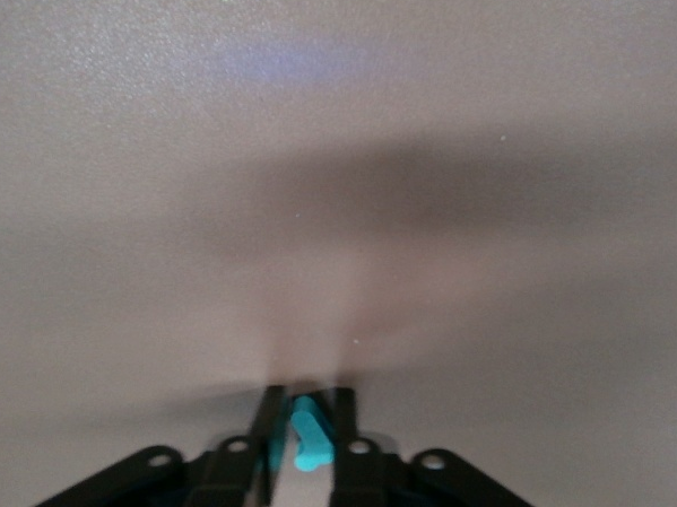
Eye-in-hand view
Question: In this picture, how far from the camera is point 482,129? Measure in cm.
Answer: Approx. 12.8 cm.

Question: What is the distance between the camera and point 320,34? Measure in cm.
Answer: Approx. 12.1 cm.

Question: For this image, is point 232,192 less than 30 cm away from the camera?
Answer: Yes.

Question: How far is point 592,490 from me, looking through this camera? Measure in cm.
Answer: Approx. 16.7 cm.

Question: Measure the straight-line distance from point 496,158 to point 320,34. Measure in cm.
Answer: Approx. 6.2 cm.

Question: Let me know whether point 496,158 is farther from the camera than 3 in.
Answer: Yes.

